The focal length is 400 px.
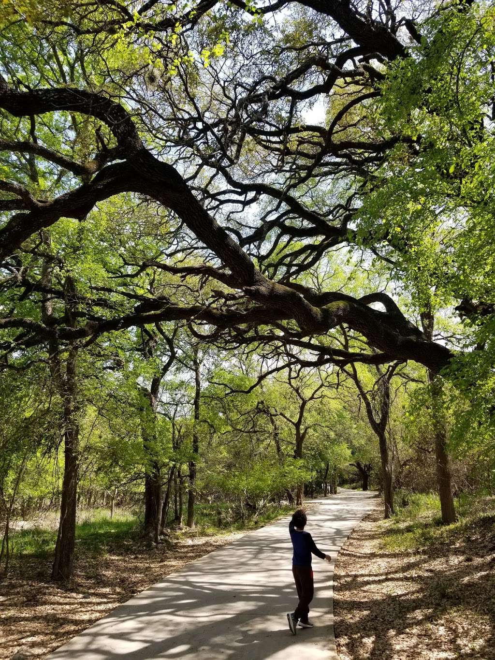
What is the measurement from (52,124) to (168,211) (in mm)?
5980

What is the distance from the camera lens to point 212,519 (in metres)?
19.6

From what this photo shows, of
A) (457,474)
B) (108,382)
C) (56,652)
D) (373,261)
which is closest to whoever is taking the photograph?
(56,652)

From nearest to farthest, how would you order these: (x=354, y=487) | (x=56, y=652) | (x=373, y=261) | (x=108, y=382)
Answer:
(x=56, y=652) → (x=373, y=261) → (x=108, y=382) → (x=354, y=487)

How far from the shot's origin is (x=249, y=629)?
16.7 feet

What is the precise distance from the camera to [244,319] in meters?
6.49

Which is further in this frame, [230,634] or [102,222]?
[102,222]

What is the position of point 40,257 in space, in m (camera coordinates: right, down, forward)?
(-4.62, -1.62, 8.93)

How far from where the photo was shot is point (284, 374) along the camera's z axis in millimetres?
25328

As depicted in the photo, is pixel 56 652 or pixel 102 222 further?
pixel 102 222

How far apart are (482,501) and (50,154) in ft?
47.1

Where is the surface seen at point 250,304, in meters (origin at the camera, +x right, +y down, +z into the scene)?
(0.05, -0.49, 7.64)

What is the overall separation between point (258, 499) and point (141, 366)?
10212 millimetres

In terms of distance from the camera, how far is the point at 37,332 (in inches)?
265

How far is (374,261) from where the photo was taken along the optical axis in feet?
21.6

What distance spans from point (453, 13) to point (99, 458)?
10.1 meters

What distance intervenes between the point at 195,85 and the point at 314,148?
139 inches

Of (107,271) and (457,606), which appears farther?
(107,271)

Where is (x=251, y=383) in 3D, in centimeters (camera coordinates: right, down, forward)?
(17, 216, 1623)

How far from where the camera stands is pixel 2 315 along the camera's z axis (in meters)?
9.10

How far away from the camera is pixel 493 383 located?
4664mm

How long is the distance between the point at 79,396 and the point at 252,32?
23.6 ft

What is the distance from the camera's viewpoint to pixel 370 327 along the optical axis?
670 centimetres
